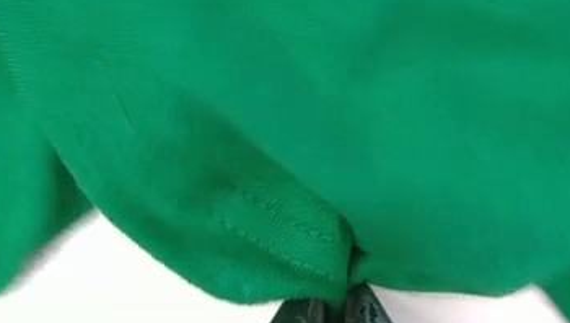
Operator: Estimate how far from the lens the spot at pixel (x=543, y=268) is.
Robot: 0.139 m.
Operator: Please estimate how far the spot at pixel (x=331, y=265) lies from the spot at pixel (x=67, y=119).
Robot: 0.055 m.
Operator: How far off is the spot at pixel (x=126, y=36) from whoever took this picture?
Robot: 0.123 m.
Operator: What distance is the spot at pixel (x=331, y=265) from the camera at?
Robot: 0.135 m.
Operator: need distance the spot at pixel (x=543, y=268) to the spot at pixel (x=196, y=203)
Robot: 0.070 m.
Operator: How far is the spot at pixel (x=126, y=36) to the spot at pixel (x=230, y=53)?
Robot: 0.018 m.
